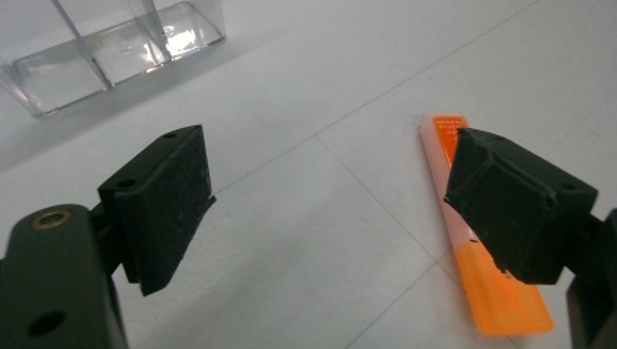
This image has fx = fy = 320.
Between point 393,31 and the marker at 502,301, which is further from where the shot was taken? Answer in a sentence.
The more distant is point 393,31.

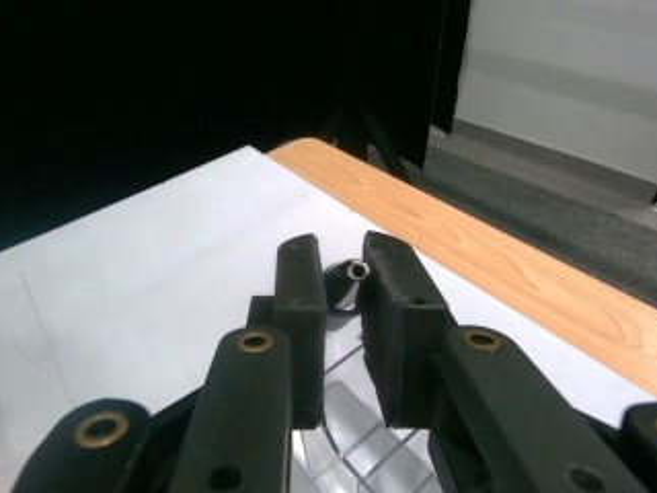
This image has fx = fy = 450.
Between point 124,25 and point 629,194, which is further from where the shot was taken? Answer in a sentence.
The more distant is point 629,194.

